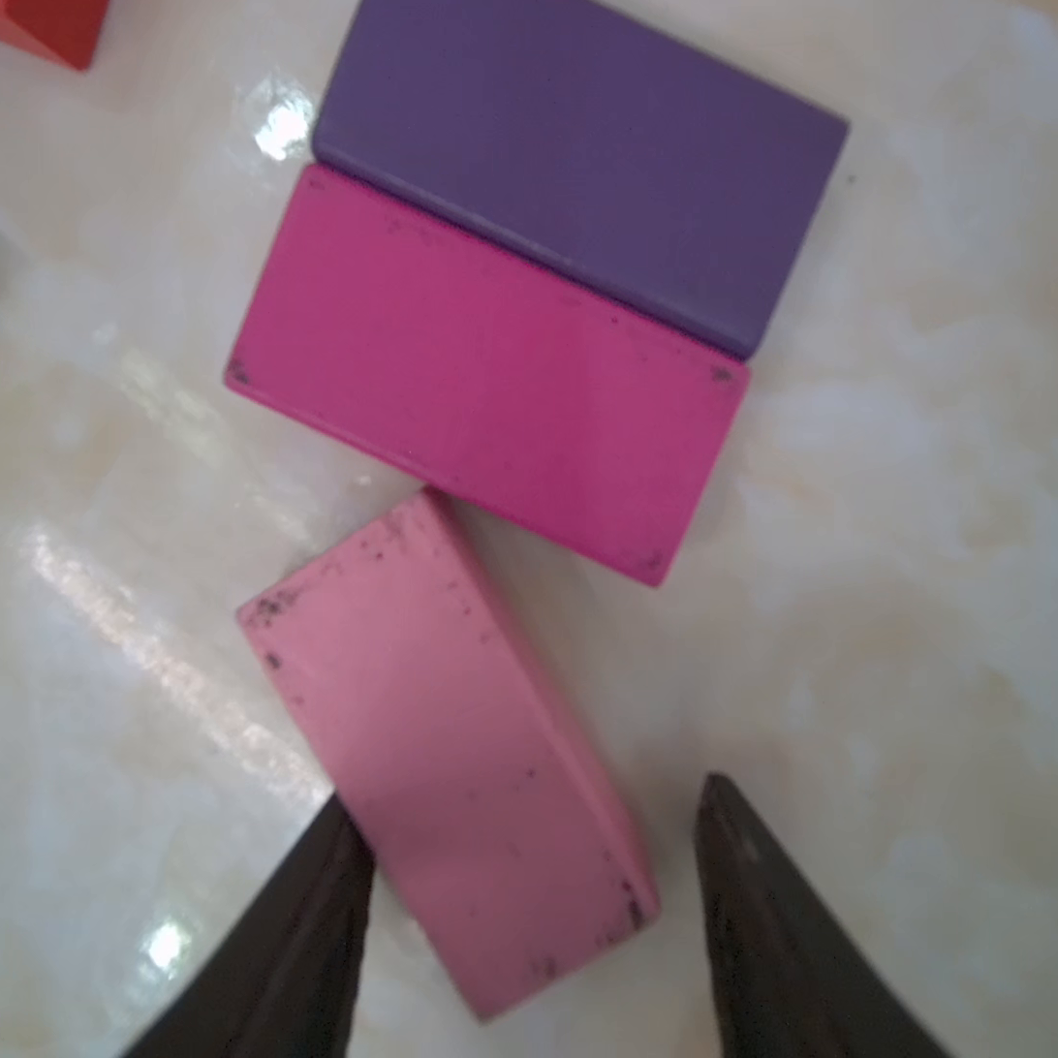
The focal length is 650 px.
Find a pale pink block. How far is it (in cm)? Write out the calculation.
Pixel: (441, 731)
Edge pixels: (329, 550), (584, 964)
Span in pixels = sqrt((584 - 329)**2 + (964 - 550)**2) = 486 px
Physical span ~ 6.0 cm
Depth = focal length * physical span / span in pixels = 650 * 6.0 / 486 = 8.0 cm
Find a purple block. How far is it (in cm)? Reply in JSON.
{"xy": [582, 128], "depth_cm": 7.9}
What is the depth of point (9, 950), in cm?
10.0
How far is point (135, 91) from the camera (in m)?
0.094
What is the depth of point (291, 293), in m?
0.080
